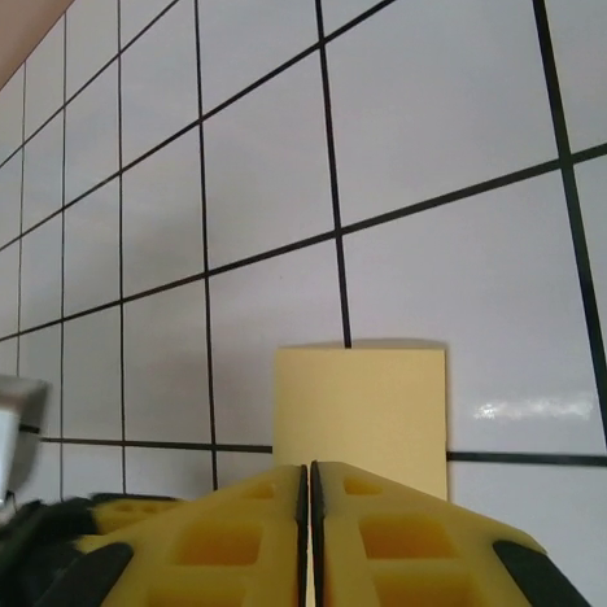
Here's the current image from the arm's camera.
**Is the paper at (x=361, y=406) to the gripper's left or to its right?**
right

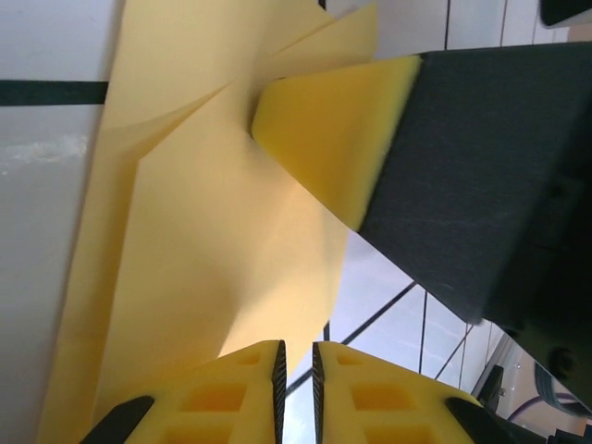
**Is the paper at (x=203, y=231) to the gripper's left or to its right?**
left

